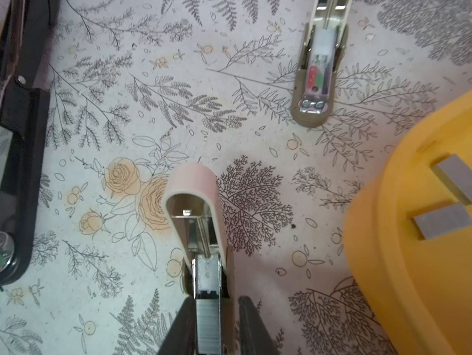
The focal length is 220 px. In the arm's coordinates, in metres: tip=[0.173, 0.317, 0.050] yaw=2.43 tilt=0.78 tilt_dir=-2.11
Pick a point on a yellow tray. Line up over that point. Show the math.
Yellow tray: at (446, 298)
Spot straight below the gripper: (220, 301)
Gap right in the image ≈ 0.120 m
Gap up in the image ≈ 0.000 m
Image right, in the arm's axes = (cos(yaw), sin(yaw)) = (cos(2.43), sin(2.43)) = (-0.757, 0.653)
Image up, in the arm's axes = (-sin(yaw), cos(yaw)) = (-0.653, -0.757)
Move = gap right × image right + gap up × image up = 0.120 × (-0.757, 0.653) + 0.000 × (-0.653, -0.757) = (-0.091, 0.078) m
Goal = tip + move = (0.173, 0.317) + (-0.091, 0.078) = (0.082, 0.395) m
Distance to move = √((-0.091)² + 0.078²) = 0.120 m
Already lined up (within 0.02 m)? 0.120 ≥ 0.02, so no
